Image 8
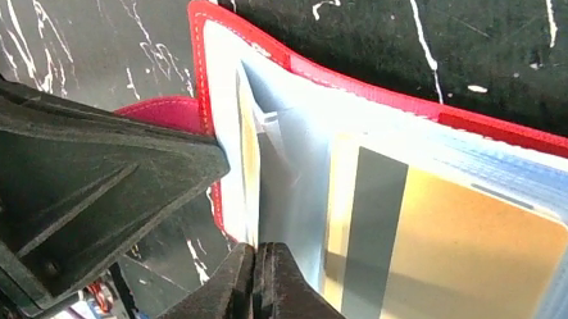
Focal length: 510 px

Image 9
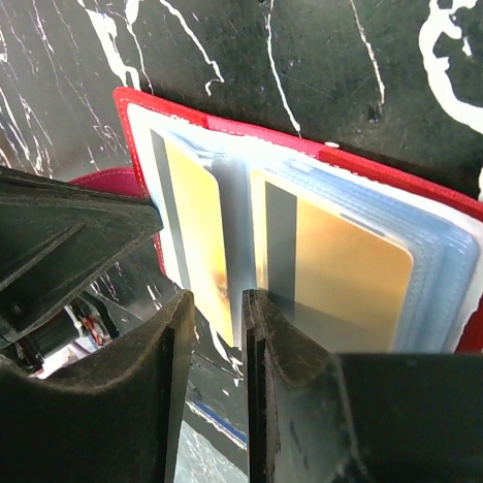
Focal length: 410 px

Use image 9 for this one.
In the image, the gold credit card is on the right.
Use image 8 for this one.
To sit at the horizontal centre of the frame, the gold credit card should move left.
